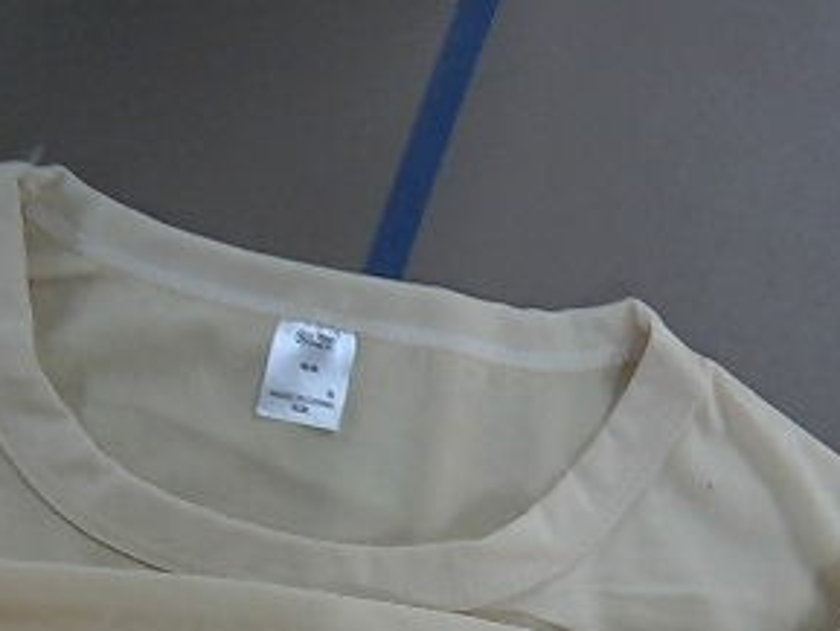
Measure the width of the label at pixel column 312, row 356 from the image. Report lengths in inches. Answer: roughly 0.8in
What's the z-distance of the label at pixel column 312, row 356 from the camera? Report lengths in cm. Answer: About 34.1cm.
